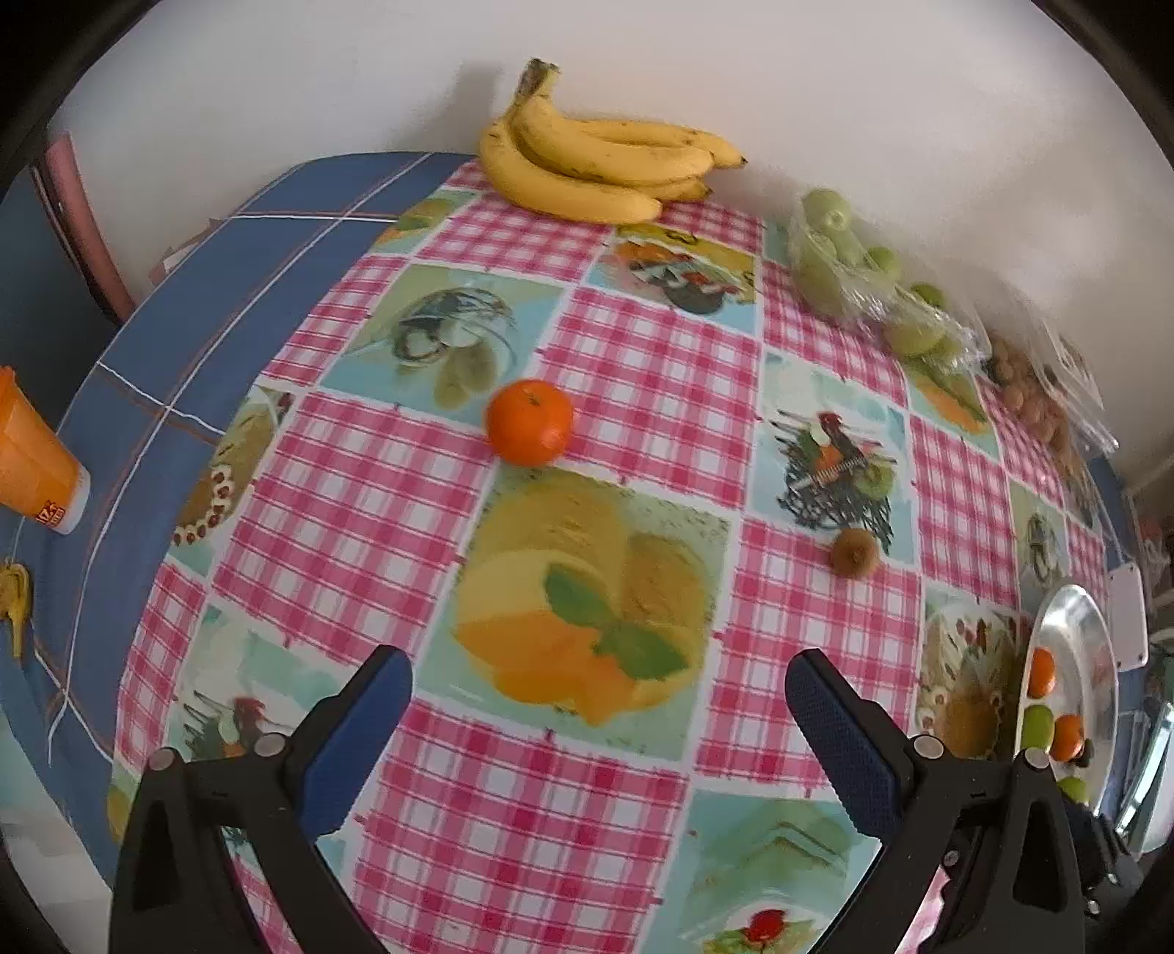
If the green fruit near <825, 210> slid sideways at a constant speed, which way, left or right, would get it out of the photo sooner?
=> right
Would the brown kiwi-like fruit near <853, 551> have a bigger row number than the green fruit near <825, 210> in an image array where row 0 is the top?
=> yes
